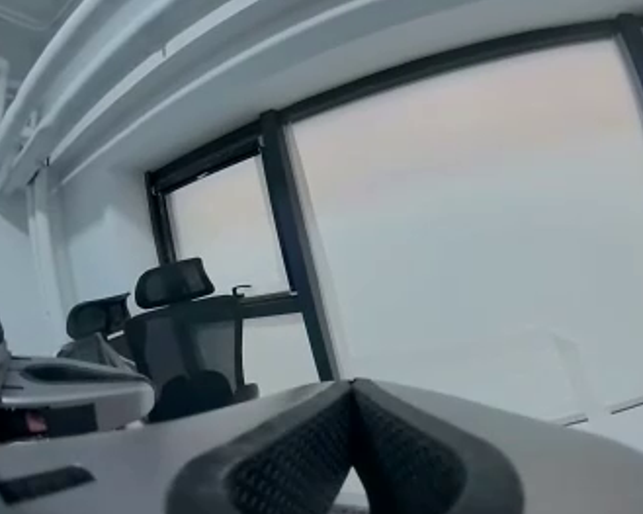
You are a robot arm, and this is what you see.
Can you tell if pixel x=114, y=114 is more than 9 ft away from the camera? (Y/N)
N
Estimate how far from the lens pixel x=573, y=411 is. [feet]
3.3
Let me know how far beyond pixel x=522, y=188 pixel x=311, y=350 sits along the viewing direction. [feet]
1.2
